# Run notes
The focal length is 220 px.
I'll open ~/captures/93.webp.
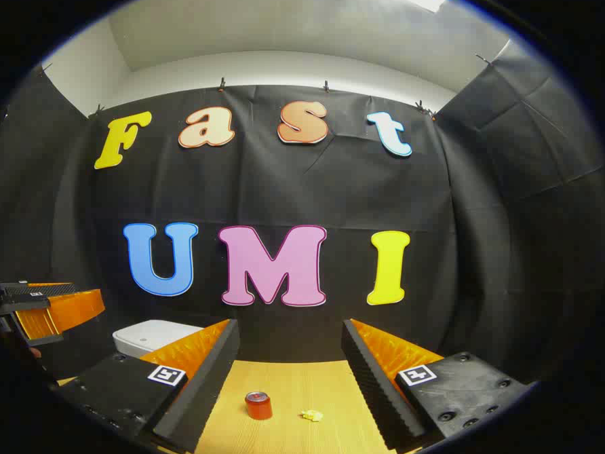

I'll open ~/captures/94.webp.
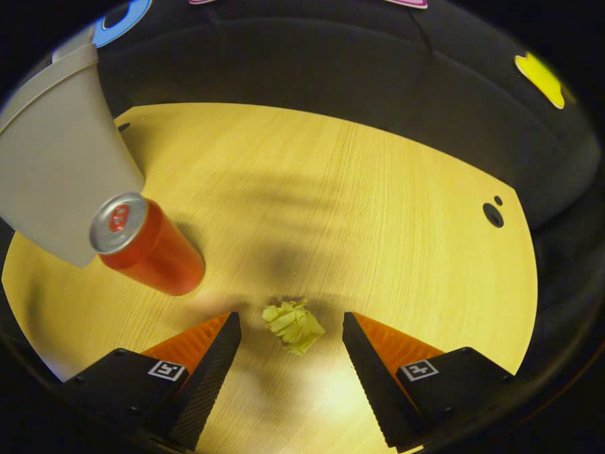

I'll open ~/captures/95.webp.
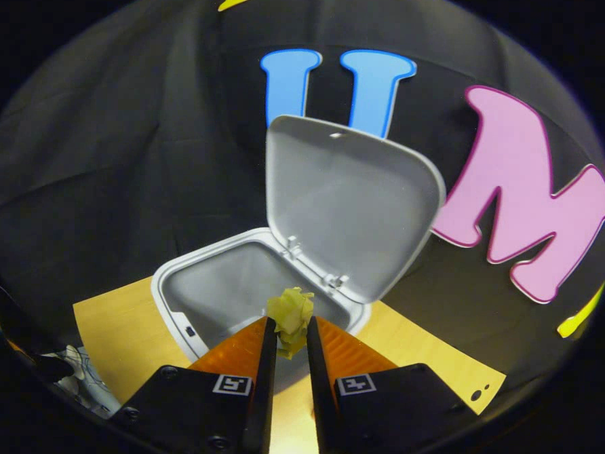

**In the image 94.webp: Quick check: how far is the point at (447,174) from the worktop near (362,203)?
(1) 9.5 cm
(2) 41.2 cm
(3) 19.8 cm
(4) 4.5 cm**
(3)

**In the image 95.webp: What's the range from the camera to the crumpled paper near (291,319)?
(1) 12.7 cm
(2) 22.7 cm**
(1)

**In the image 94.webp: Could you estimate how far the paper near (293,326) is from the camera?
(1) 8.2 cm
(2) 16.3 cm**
(2)

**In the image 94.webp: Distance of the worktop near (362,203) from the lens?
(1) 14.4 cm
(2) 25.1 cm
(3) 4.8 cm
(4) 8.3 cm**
(2)

